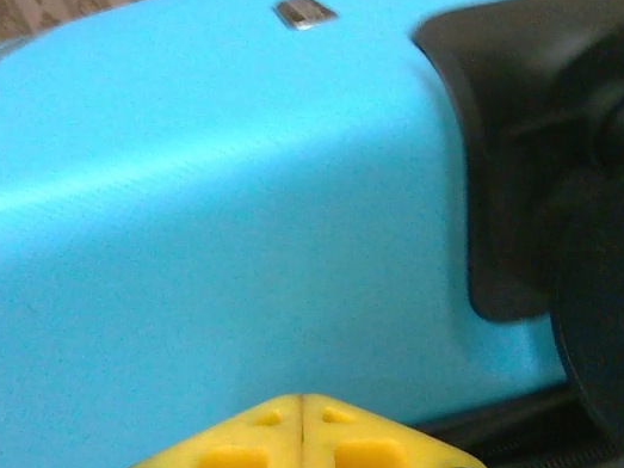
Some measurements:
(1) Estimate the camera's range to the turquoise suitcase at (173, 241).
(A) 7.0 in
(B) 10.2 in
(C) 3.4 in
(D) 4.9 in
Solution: C
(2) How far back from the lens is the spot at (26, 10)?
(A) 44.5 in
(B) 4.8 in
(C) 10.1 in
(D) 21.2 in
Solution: D
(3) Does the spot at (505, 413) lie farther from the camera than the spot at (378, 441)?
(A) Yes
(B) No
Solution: A
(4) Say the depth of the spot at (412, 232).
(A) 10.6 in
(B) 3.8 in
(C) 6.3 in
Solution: B
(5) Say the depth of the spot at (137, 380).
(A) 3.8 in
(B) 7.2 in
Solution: A
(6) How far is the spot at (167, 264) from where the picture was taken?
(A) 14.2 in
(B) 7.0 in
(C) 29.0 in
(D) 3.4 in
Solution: D
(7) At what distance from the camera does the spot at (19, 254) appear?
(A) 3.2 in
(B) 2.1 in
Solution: A
